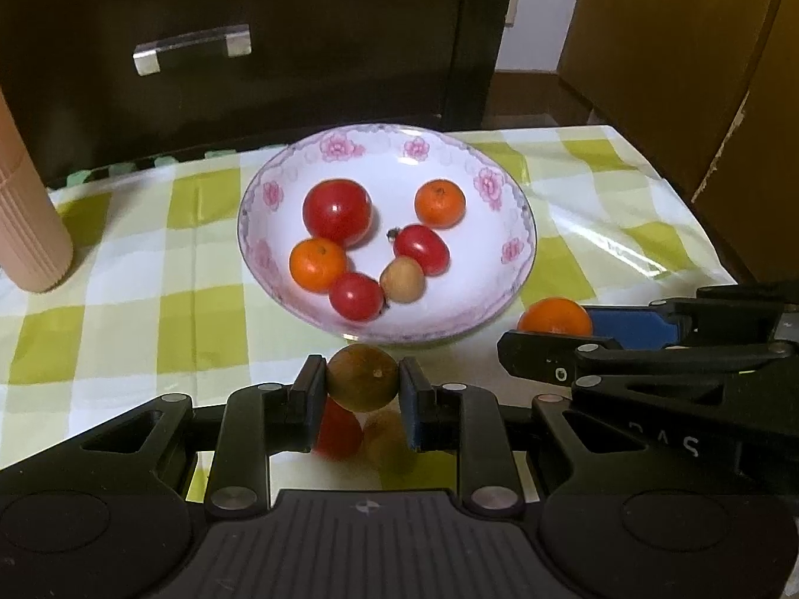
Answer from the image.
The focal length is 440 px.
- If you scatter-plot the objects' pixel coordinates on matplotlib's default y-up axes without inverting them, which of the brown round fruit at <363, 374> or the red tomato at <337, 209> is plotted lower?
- the red tomato
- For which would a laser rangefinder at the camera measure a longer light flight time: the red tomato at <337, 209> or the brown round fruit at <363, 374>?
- the red tomato
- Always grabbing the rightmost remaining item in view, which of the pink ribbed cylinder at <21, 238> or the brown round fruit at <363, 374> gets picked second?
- the pink ribbed cylinder
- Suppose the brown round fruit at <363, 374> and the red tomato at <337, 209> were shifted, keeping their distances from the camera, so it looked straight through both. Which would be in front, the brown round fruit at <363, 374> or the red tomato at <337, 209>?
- the brown round fruit
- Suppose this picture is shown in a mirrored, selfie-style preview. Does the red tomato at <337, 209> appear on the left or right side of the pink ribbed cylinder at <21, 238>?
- left
